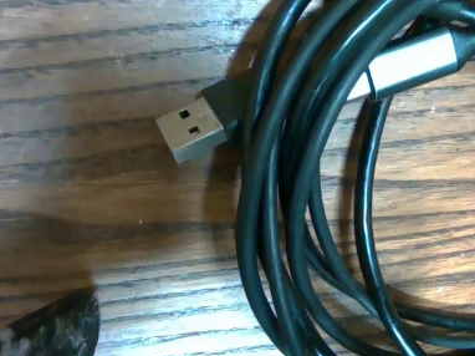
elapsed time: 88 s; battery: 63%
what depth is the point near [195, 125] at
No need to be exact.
9 centimeters
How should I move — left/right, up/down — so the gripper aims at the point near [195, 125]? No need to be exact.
2 centimeters to the left; 4 centimeters up
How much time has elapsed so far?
88 seconds have elapsed.
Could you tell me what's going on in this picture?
A long cable lies in a loose coil on a wooden surface with visible grain. A metal USB connector pokes out from the left side of the coil, and a silvery metallic piece shows at the upper right. A dark, speckled object, probably part of the gripper, is at the lower left corner.
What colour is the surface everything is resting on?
Brown, with darker grain lines
